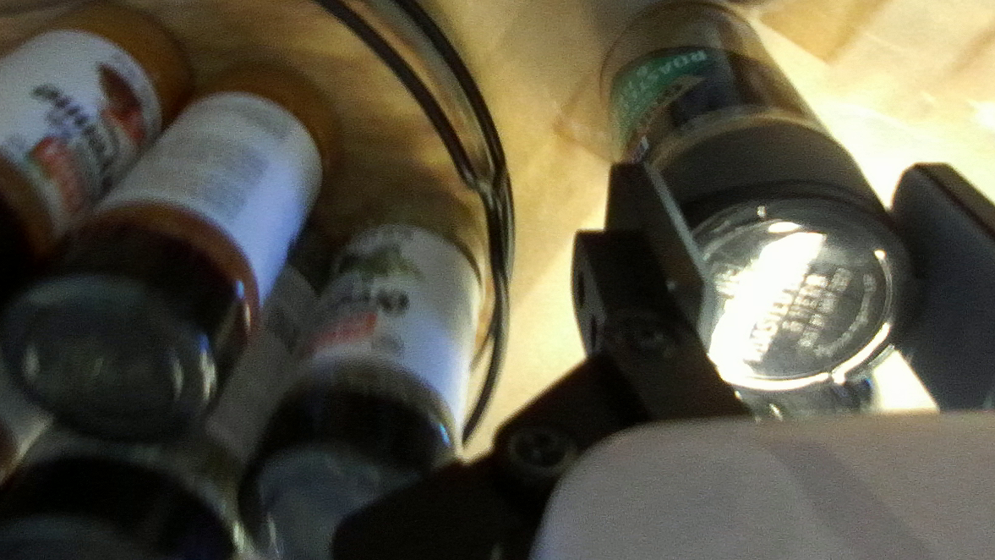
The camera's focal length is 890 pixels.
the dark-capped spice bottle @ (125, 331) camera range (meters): 0.164
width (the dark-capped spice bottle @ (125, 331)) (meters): 0.040
